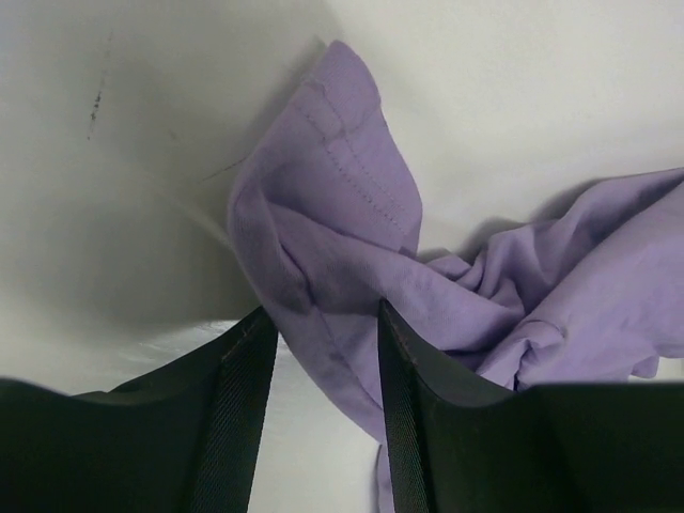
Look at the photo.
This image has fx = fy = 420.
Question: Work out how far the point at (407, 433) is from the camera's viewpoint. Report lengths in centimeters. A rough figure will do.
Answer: The point at (407, 433) sits about 7 cm away.

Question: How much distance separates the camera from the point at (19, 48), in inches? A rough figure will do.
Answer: Around 3 in.

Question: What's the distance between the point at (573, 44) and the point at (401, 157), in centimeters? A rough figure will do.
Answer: Just about 9 cm.

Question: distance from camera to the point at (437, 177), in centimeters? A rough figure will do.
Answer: Looks like 16 cm.

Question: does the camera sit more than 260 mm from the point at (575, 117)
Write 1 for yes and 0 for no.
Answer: 0

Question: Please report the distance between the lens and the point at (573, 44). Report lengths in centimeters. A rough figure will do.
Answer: Looks like 16 cm.

